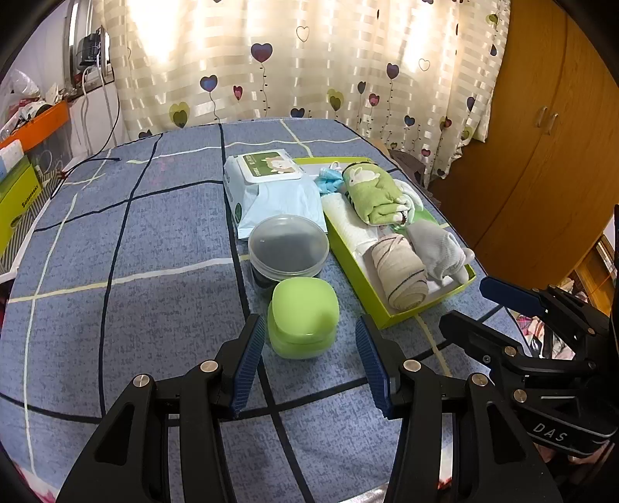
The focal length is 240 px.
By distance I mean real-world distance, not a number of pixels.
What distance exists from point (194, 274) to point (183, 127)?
19.74 inches

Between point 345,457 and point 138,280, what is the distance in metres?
0.27

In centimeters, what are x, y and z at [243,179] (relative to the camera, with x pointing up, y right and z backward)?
(8.8, -7.0, -24.6)

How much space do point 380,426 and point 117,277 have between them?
0.31 meters

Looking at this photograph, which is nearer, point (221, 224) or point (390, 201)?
point (390, 201)

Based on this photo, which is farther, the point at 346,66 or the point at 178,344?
the point at 346,66

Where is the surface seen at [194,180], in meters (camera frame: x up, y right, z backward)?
(0.129, -0.185, -0.340)

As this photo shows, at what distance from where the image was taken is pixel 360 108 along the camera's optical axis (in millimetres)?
678

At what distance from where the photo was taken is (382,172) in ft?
0.91

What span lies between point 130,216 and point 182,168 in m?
0.14

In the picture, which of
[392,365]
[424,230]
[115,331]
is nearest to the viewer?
[392,365]

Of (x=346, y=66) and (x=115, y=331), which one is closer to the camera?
(x=115, y=331)

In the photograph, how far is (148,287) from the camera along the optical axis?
0.21m

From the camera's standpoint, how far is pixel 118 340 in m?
0.17

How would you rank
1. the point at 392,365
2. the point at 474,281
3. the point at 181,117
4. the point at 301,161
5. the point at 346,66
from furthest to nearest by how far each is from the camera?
the point at 346,66, the point at 181,117, the point at 301,161, the point at 474,281, the point at 392,365

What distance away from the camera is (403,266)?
8.70 inches

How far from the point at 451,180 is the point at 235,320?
43.66 inches

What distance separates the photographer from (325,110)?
0.67m

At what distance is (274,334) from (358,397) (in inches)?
3.71

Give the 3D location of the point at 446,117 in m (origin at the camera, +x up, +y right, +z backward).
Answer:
(0.577, 0.563, -0.713)

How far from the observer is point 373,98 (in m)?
0.67

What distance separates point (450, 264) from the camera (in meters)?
0.23

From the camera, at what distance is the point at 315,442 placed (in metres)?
0.15
